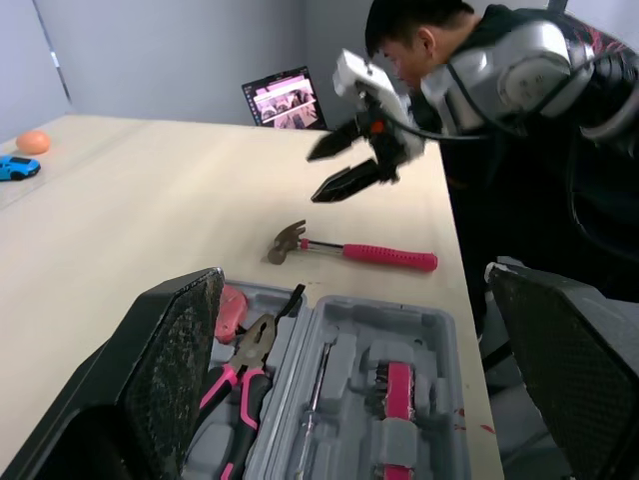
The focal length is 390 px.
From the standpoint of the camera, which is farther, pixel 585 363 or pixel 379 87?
pixel 379 87

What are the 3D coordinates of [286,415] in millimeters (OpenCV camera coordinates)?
(-23, 114, 258)

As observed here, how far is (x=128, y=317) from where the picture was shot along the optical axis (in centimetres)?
6.9

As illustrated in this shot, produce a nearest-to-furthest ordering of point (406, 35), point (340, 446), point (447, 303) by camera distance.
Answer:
point (340, 446), point (447, 303), point (406, 35)

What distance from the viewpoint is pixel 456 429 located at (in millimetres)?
253

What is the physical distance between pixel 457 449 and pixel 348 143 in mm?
269

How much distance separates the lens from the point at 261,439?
0.243m

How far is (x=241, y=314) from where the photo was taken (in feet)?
1.105

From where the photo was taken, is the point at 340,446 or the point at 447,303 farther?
the point at 447,303

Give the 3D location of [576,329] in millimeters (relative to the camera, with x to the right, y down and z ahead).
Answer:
(45, 15, 69)

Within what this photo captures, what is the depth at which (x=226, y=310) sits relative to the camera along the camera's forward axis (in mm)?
338

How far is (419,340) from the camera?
0.324m

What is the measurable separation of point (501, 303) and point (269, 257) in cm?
34.1

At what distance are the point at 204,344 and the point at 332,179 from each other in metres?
0.318

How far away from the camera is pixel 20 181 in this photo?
0.588 m

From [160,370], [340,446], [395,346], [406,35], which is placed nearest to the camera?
[160,370]

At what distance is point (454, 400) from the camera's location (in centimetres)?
26.8

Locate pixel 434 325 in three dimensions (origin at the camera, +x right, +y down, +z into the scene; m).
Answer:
(0.097, 0.070, 0.333)

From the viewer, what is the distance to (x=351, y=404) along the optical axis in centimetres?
27.5

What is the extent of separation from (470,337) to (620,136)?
0.689ft

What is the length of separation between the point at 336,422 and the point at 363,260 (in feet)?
0.630

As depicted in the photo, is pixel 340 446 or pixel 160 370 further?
pixel 340 446

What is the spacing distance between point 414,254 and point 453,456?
0.211 m
